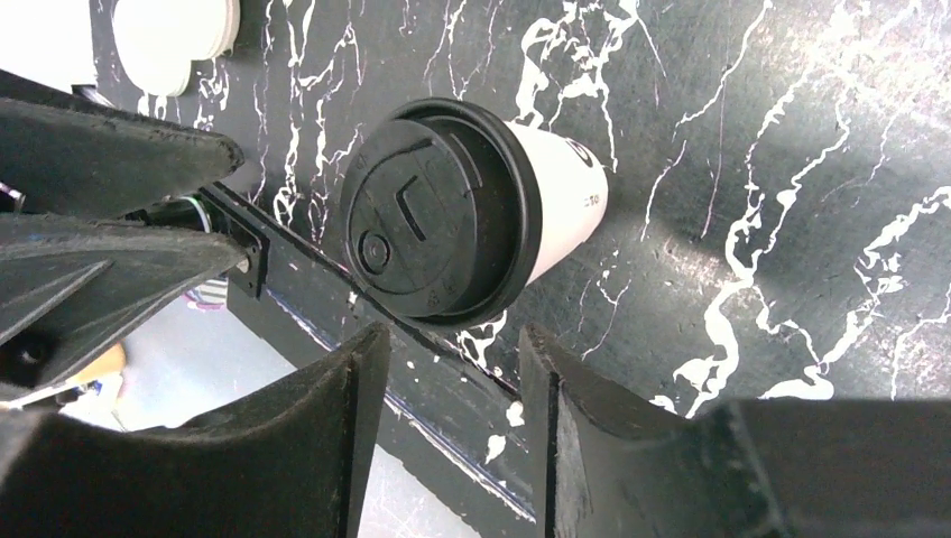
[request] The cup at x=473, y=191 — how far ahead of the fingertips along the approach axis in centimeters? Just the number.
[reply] 4
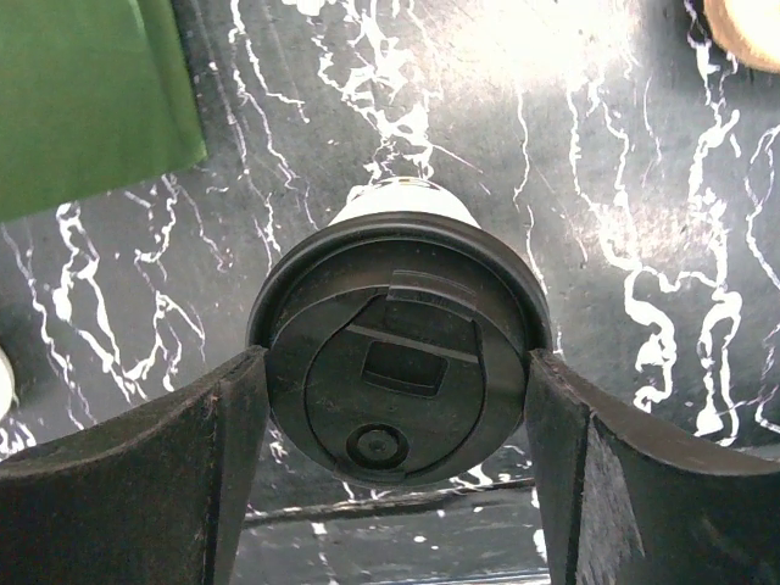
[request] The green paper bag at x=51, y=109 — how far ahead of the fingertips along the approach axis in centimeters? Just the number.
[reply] 9
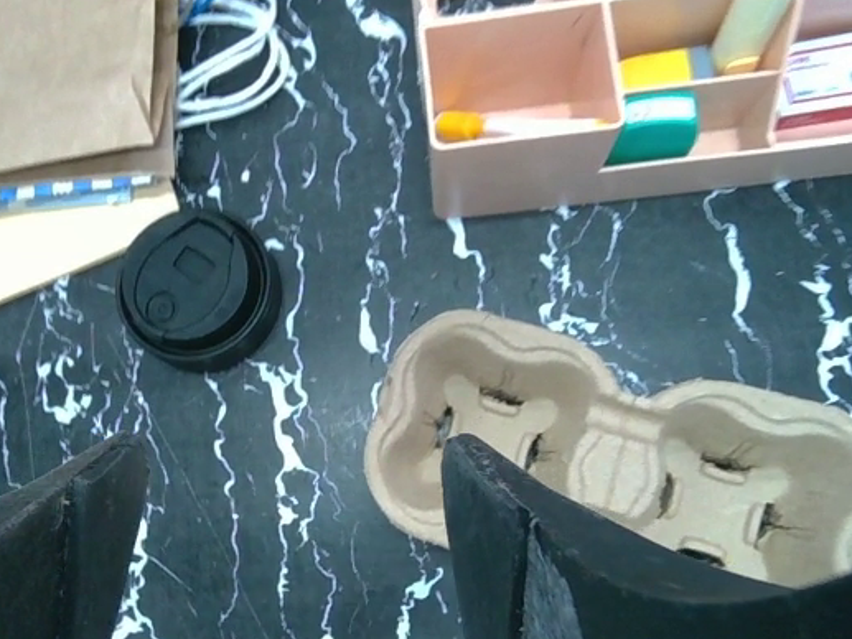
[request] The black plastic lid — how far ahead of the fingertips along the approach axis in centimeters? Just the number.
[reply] 20
